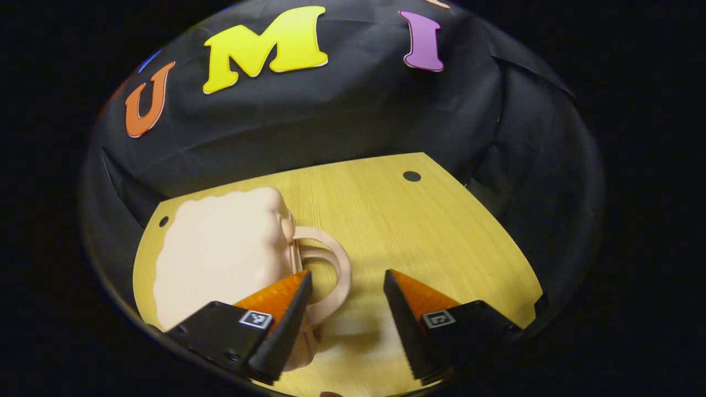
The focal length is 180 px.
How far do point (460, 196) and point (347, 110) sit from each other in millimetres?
423

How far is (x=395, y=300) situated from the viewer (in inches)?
4.22

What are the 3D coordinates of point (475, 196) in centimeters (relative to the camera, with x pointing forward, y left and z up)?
(63.2, -54.3, 2.4)

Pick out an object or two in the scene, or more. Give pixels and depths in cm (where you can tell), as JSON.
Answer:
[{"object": "wooden table", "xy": [430, 237], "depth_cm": 34.6}, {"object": "pale pink suitcase", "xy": [220, 259]}]

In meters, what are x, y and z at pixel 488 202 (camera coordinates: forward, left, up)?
(0.602, -0.605, -0.007)

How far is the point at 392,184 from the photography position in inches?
18.59

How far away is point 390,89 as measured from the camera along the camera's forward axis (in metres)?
0.396

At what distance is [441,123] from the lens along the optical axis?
1.640ft

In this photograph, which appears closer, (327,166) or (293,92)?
(293,92)

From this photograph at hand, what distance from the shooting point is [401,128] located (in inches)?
19.80

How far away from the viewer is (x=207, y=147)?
1.200 ft

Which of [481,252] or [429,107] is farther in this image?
[429,107]

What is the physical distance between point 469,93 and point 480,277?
667 mm

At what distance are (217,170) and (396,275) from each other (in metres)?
0.585

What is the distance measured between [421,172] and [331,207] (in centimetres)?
30.8

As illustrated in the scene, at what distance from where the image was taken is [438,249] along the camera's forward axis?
1.058 ft

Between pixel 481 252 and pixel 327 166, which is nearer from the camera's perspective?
pixel 481 252

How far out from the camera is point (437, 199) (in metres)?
0.427
